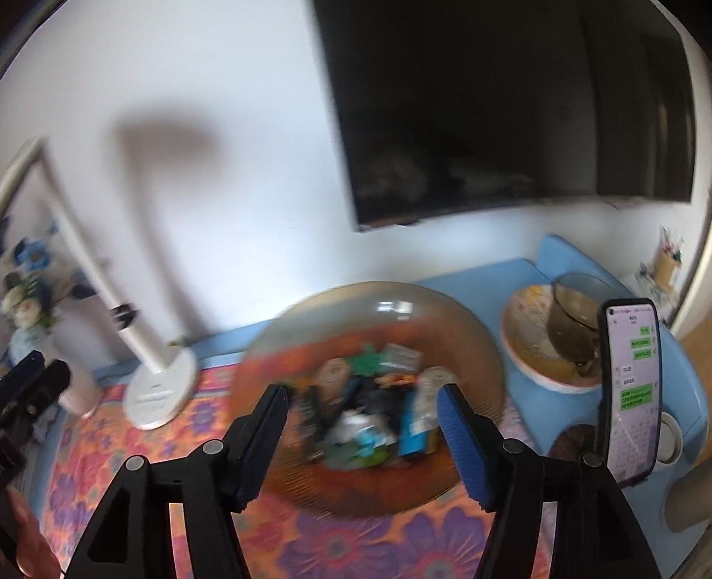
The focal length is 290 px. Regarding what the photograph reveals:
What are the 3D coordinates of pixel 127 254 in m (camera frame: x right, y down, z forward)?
(-0.366, -0.065, 0.353)

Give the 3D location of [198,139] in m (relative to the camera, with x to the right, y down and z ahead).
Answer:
(-0.203, -0.201, 0.298)

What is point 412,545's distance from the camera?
0.564ft

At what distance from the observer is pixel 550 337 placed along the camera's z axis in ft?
0.982

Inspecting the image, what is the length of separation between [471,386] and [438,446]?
67 millimetres

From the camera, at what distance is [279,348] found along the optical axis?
0.335 metres

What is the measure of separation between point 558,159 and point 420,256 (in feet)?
0.877

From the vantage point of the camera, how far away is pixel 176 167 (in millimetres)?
311

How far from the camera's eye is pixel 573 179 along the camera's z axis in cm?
30.2

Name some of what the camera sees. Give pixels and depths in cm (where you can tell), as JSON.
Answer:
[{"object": "patterned bowl", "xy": [530, 344], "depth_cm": 32.5}, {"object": "phone", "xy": [632, 395]}, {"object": "ribbed brown glass bowl", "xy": [469, 339]}, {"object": "dark TV", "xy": [497, 101], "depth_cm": 24.1}, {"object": "flowered cloth", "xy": [357, 554], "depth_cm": 17.2}, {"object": "glass cup", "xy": [572, 320]}]

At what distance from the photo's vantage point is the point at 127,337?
0.327 m

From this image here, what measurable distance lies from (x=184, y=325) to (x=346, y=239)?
1.055 feet

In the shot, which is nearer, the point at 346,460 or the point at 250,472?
the point at 250,472

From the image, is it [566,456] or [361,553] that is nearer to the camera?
[361,553]

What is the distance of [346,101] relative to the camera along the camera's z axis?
233 mm

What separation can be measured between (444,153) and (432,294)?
0.530 ft

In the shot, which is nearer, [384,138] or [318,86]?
[384,138]

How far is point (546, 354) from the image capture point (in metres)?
0.305
